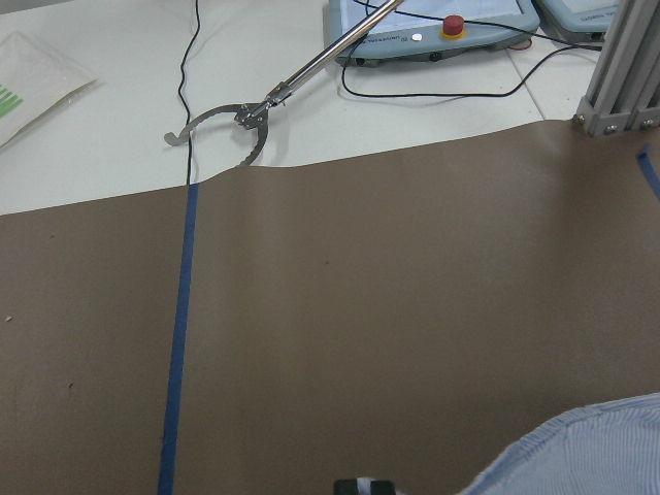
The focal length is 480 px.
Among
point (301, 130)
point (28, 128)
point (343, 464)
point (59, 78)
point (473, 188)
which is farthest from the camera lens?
point (59, 78)

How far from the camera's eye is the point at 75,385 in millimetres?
357

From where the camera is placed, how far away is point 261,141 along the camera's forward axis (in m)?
0.614

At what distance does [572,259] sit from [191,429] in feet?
0.996

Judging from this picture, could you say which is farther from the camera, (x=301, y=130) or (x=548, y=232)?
(x=301, y=130)

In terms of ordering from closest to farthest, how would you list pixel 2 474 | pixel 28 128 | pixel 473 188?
1. pixel 2 474
2. pixel 473 188
3. pixel 28 128

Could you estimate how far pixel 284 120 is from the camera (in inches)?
26.33

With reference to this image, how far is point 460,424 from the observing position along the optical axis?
0.305 m

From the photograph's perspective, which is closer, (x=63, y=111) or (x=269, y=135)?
(x=269, y=135)

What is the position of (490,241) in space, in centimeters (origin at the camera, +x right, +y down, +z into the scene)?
(12.8, -0.7, 38.3)

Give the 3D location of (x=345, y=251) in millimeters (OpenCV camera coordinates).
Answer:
(13, 1, 396)

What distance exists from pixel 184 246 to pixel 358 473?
0.237m

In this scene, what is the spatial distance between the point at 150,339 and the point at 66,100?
57.5cm

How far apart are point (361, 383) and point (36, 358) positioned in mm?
256

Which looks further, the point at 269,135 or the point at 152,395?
the point at 269,135

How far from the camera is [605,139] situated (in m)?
0.426

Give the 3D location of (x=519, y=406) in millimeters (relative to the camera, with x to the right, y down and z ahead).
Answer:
(121, 100, 307)

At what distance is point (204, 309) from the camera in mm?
380

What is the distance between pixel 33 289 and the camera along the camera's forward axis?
1.363 feet

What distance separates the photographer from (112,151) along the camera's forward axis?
2.225 ft

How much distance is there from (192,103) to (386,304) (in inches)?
19.96

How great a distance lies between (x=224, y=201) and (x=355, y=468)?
25.7cm

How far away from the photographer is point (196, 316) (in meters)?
0.378
